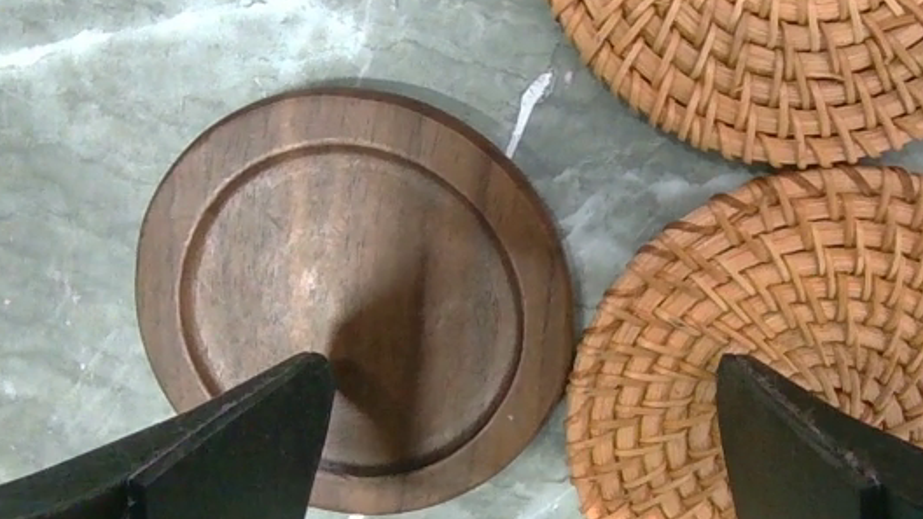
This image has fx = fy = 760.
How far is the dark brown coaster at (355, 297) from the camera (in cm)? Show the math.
Actual span ~ 8.9 cm
Opposite edges: (175, 163), (543, 424)
Span in pixels = sqrt((543 - 175)**2 + (424 - 163)**2) = 451 px
Depth = focal length * actual span / span in pixels = 760 * 8.9 / 451 = 15.0 cm
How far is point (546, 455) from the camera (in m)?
0.166
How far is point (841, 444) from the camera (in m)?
0.094
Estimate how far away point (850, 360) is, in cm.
14.7
